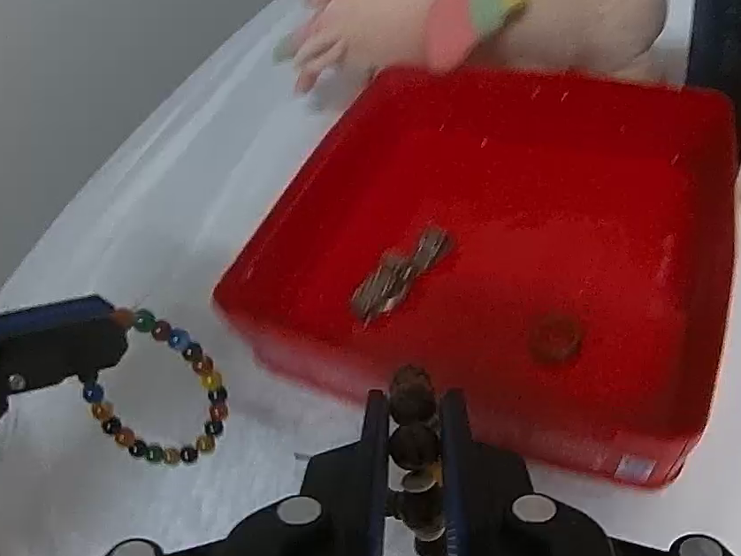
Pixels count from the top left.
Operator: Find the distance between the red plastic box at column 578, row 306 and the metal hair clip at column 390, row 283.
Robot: 11.3 centimetres.
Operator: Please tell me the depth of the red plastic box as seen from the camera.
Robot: 30.2 centimetres.
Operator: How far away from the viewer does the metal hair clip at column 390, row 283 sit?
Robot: 32.9 centimetres.
